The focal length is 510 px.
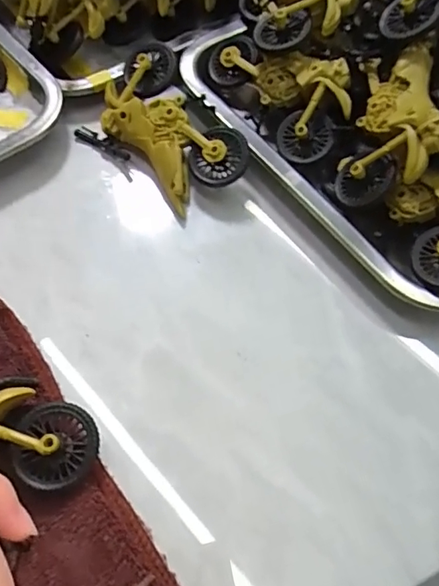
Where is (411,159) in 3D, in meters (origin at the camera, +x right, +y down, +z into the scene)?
(0.104, -0.072, 0.275)

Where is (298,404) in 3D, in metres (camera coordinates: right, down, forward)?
(0.041, 0.058, 0.270)

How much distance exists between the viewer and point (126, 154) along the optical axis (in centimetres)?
33.1

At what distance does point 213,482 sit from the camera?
0.813 feet

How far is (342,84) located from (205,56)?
4.15 inches

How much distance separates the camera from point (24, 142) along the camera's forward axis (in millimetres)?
310

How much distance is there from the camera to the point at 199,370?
0.899ft

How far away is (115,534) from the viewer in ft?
0.727

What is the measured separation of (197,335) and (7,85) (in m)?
0.222

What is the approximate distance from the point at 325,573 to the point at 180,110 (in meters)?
0.262

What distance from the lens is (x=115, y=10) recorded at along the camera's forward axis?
35.2cm

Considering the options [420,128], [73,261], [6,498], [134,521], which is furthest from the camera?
[73,261]

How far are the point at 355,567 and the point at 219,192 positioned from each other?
0.717ft

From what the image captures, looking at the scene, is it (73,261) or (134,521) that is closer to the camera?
(134,521)

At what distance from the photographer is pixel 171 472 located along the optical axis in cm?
24.9

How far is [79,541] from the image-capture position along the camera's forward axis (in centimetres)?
22.1

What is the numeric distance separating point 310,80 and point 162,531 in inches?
10.55

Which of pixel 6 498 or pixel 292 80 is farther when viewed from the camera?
pixel 292 80

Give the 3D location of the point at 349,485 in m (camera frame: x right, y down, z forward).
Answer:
(0.063, 0.093, 0.250)

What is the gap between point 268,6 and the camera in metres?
0.347

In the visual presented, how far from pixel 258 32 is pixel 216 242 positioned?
0.486 ft

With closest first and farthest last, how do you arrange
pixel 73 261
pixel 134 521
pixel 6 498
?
pixel 6 498
pixel 134 521
pixel 73 261

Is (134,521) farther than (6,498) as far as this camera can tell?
Yes
